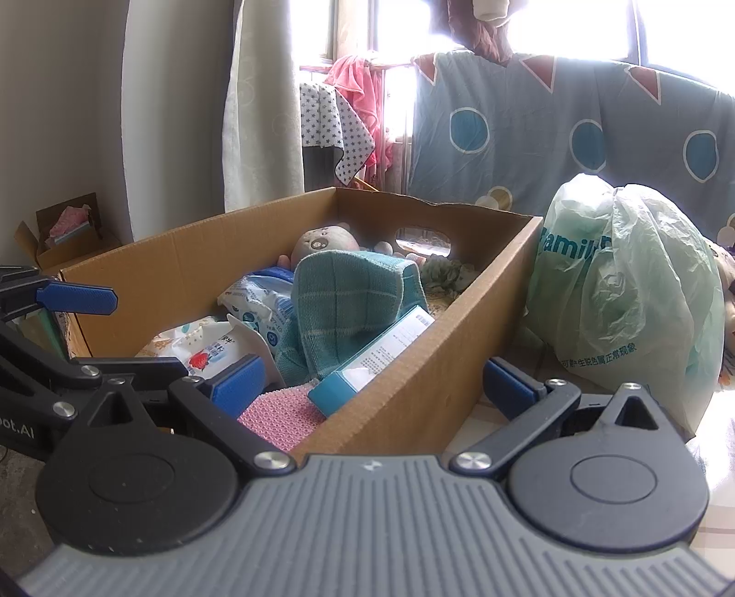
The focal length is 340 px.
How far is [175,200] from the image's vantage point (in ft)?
2.44

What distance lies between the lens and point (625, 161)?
1.03m

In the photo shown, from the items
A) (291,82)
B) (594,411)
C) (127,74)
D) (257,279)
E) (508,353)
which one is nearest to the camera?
(594,411)

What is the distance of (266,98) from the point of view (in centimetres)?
79.1

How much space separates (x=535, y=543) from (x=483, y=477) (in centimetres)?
1.8

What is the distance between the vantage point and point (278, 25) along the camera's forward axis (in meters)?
0.68

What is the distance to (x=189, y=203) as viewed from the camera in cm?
77.2

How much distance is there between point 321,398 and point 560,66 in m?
1.57

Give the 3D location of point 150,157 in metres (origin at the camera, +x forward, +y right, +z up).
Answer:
(0.663, -0.520, 0.303)

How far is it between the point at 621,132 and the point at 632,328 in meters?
1.32

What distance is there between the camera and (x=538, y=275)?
11.48 inches

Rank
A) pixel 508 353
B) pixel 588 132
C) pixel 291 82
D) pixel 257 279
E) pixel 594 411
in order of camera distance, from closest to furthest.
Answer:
pixel 594 411 → pixel 508 353 → pixel 257 279 → pixel 291 82 → pixel 588 132

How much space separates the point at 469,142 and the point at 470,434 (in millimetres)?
1519

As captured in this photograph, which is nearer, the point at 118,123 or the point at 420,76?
the point at 118,123

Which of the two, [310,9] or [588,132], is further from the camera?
[310,9]

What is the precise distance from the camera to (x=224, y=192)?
723 millimetres

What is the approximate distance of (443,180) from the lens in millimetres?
1607

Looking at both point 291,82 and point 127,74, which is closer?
point 127,74

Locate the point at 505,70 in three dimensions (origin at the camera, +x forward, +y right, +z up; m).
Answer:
(1.243, 0.617, 0.962)

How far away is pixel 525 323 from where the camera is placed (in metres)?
0.31

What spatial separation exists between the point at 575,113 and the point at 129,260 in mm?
1542

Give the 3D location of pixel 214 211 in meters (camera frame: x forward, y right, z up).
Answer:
(0.792, -0.385, 0.183)

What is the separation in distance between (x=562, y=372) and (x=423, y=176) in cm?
153.6
